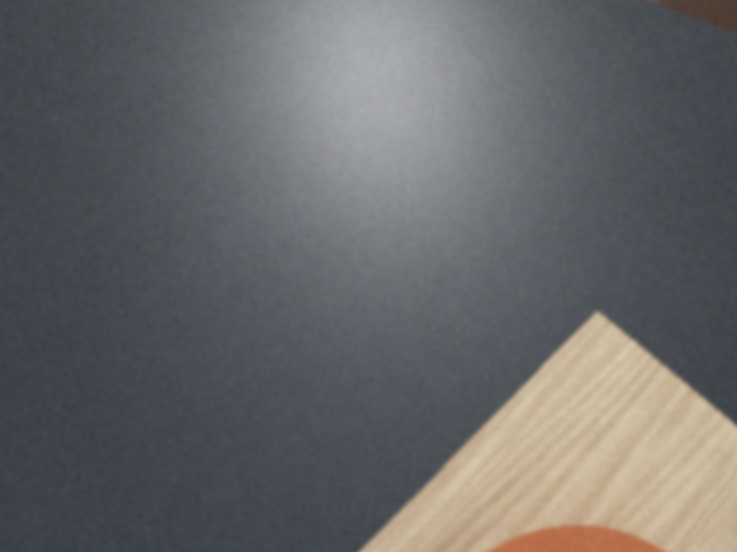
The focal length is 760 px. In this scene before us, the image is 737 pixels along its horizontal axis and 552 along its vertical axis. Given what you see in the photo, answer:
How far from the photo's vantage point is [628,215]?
34.8 cm

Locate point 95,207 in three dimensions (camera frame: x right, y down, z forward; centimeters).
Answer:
(-15.6, -4.0, 41.5)

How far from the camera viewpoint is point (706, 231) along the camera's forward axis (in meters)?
0.34

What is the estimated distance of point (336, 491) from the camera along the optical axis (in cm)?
31.3

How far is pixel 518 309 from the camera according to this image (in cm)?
33.6

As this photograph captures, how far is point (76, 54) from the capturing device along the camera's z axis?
48.6 centimetres

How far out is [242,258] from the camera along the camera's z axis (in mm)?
377

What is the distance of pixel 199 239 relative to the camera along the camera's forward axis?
15.28 inches

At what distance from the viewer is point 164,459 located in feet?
1.10

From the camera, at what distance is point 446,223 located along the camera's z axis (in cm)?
36.4
